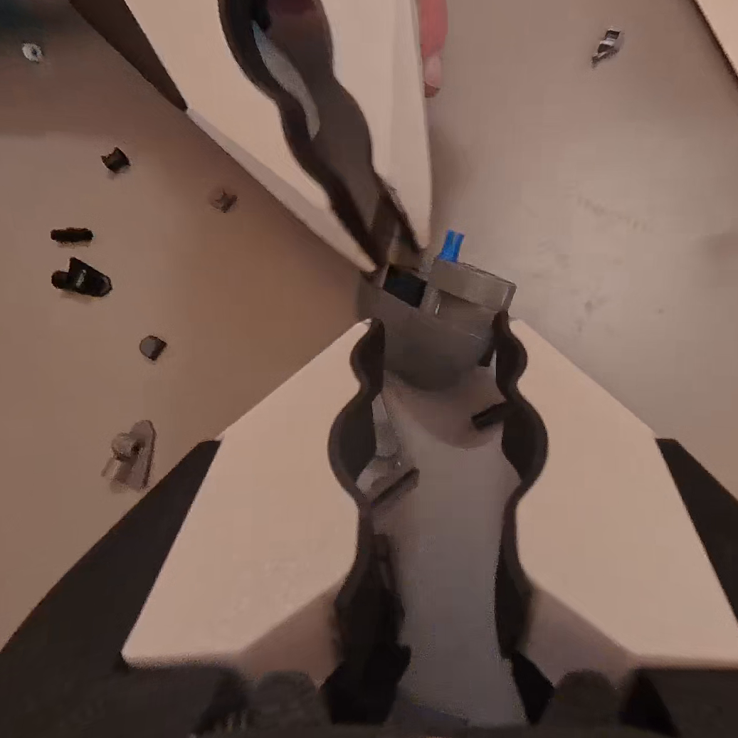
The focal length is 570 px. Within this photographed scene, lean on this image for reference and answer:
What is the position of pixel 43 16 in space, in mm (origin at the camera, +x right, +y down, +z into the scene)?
(-162, -179, 320)

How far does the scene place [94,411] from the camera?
0.224 meters

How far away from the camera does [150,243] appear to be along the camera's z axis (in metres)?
0.246

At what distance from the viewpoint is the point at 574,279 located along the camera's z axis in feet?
0.607

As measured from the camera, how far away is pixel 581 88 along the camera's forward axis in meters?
0.211

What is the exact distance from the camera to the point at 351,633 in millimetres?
73

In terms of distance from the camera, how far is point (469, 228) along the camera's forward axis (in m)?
0.204

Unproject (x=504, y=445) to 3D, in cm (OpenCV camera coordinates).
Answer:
(2.8, 1.5, 11.2)

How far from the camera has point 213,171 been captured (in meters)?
0.251

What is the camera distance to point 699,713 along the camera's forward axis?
0.174 feet

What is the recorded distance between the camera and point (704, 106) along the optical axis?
192 millimetres

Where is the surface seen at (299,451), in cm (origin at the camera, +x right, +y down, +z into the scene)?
(-1.0, 1.3, 9.3)

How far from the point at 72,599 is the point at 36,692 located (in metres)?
0.011
